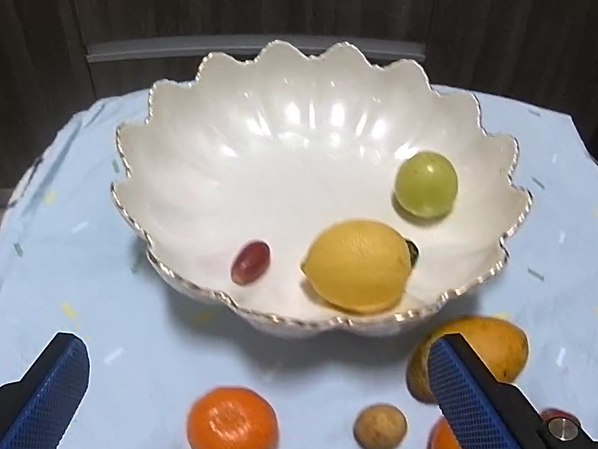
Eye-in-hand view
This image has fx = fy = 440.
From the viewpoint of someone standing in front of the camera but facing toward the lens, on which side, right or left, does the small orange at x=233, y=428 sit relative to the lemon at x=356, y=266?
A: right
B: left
A
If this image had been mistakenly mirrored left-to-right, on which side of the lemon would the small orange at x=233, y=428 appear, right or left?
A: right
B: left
A
